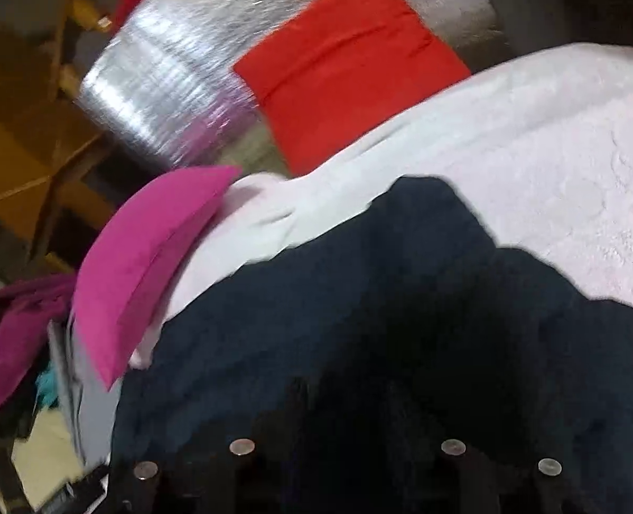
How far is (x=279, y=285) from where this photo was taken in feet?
0.762

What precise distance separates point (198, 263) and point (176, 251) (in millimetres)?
41

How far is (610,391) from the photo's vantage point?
8.3 centimetres

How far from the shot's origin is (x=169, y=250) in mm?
442

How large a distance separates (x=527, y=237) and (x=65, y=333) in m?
0.856

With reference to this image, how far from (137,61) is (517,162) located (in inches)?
34.42

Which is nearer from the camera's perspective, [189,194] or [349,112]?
[189,194]

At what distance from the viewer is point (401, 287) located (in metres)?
0.166

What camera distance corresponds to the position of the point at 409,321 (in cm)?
15.3

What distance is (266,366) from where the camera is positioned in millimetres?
190

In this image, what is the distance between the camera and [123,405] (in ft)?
1.043

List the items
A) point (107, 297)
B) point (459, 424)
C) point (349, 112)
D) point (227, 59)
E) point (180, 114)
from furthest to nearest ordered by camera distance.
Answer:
point (180, 114) → point (227, 59) → point (349, 112) → point (107, 297) → point (459, 424)

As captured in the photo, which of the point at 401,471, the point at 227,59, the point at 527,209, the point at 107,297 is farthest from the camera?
the point at 227,59

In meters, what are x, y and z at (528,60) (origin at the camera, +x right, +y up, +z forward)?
(0.303, 0.311, 0.343)

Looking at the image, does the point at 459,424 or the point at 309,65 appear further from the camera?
the point at 309,65

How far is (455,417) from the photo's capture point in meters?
0.112

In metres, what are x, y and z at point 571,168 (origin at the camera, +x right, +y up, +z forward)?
(0.198, 0.078, 0.191)

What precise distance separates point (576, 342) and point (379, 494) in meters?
0.109

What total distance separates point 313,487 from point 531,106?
0.393 meters

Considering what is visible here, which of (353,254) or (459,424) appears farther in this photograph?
(353,254)

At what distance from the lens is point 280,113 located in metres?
0.616

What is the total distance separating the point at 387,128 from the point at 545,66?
10.27 inches

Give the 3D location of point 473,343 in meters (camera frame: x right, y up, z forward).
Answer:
(0.068, -0.037, 0.126)
